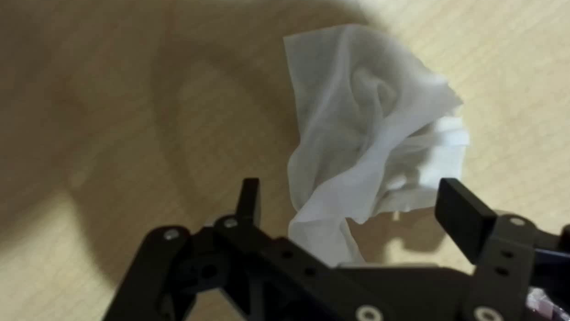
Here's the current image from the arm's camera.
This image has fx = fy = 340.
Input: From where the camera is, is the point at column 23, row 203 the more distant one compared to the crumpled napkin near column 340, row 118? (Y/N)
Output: Y
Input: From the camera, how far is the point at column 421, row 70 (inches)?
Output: Roughly 6.6 inches.
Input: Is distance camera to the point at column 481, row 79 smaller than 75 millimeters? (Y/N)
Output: N
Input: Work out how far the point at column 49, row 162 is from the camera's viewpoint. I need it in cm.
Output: Looks like 20.4 centimeters.
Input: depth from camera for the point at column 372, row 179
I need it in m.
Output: Its depth is about 0.183 meters.
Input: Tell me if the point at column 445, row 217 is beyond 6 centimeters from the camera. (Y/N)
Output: Y
